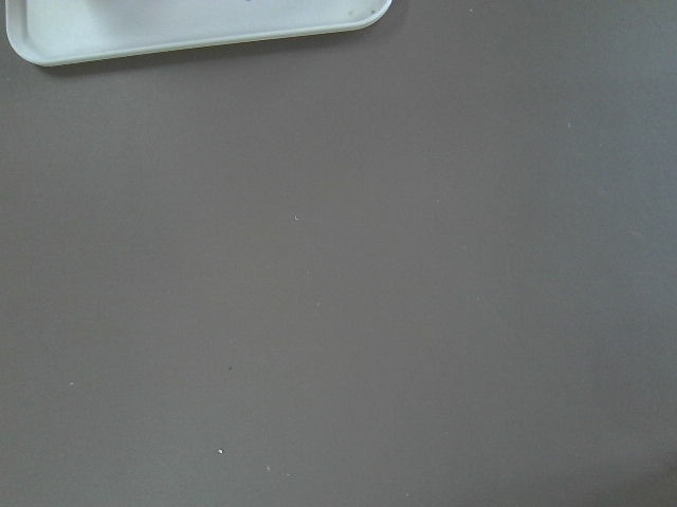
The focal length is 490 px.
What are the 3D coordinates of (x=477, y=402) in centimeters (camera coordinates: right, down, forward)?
(9.8, 10.4, 34.7)

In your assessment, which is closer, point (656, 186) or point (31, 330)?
point (656, 186)

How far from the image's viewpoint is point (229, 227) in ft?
1.217

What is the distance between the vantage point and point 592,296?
34.6 centimetres

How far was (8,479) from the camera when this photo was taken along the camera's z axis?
14.62 inches

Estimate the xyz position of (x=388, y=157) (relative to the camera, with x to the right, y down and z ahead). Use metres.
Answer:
(0.037, -0.073, 0.365)

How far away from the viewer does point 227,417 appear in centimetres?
36.1

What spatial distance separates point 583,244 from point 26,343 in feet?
1.382

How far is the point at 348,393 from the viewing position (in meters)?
0.355

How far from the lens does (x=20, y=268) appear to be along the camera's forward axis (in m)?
0.382

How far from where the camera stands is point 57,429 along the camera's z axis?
0.371 metres

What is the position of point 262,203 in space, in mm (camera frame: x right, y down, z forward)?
(-57, -40, 370)

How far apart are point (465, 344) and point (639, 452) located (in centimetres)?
13.7

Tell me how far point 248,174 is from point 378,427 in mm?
209

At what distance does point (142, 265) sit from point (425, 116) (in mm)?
241

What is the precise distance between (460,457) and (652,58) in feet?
1.044

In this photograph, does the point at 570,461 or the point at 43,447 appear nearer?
the point at 570,461

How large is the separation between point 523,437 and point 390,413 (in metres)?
0.093

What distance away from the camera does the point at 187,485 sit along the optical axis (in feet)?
1.180

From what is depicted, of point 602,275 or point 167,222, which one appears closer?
point 602,275

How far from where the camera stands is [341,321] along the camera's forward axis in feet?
1.178
